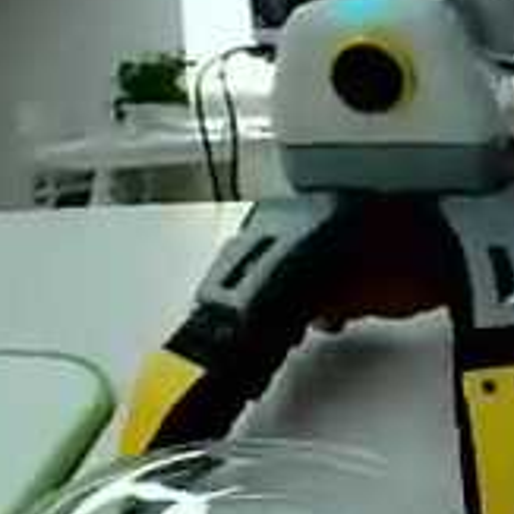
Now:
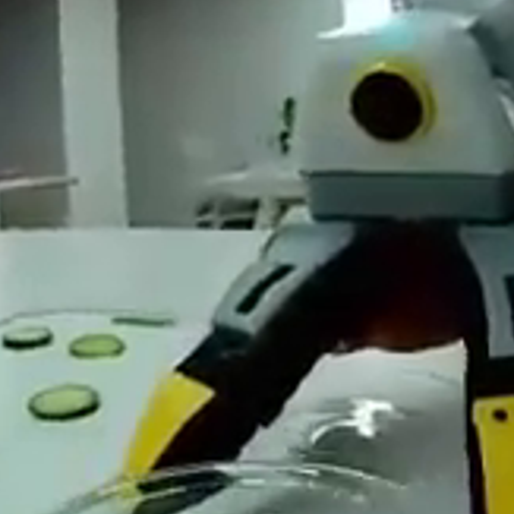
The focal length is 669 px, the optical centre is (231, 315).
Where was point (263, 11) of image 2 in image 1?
out of view
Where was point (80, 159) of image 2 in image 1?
out of view
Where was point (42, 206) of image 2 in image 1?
out of view
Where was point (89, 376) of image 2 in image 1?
out of view
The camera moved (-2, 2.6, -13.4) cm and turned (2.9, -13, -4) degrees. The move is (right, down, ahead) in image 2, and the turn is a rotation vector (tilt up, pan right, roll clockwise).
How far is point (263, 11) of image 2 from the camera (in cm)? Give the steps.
In image 1: out of view, so can't triangulate
Estimated depth ≈ 473.8 cm
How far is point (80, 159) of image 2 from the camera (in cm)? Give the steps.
In image 1: out of view, so can't triangulate
Estimated depth ≈ 449.4 cm
